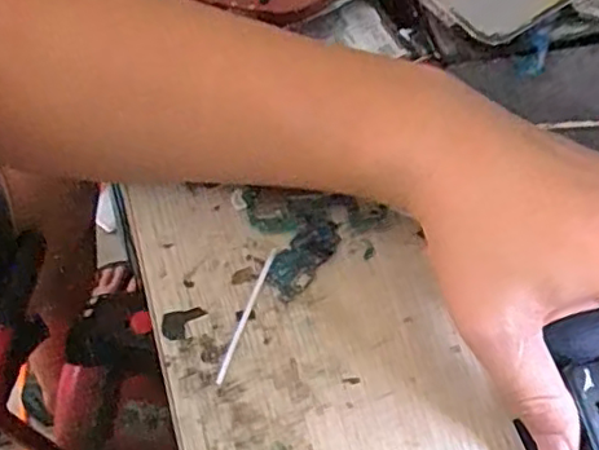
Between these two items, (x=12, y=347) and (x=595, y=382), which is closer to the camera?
(x=595, y=382)

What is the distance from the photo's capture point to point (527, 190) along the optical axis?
28.7 centimetres

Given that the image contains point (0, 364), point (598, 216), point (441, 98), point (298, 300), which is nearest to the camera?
point (598, 216)

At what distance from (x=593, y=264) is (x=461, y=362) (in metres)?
0.087

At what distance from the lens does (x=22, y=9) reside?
31.0 centimetres

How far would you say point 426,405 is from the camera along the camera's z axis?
324 millimetres

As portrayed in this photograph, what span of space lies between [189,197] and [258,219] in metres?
0.035

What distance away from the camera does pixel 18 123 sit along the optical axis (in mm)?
304

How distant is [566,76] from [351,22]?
0.110 meters

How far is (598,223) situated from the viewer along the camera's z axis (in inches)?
10.82

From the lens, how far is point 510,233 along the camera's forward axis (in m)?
0.284

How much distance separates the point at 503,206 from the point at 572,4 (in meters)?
0.157

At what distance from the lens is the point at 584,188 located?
0.284 m

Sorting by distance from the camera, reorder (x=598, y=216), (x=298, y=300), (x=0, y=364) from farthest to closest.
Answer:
(x=0, y=364) → (x=298, y=300) → (x=598, y=216)

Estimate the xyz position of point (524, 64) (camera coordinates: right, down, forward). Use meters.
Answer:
(0.110, -0.077, 0.379)

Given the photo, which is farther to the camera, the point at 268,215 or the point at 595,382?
the point at 268,215

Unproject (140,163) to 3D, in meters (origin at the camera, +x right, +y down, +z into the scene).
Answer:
(-0.071, -0.027, 0.323)

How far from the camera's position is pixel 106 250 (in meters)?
1.142

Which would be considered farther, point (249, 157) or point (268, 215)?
point (268, 215)

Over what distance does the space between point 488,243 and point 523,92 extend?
121 millimetres

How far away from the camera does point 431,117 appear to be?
302 mm

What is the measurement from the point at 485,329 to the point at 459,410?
0.059 meters

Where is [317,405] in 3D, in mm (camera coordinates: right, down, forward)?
(8, 81, 317)
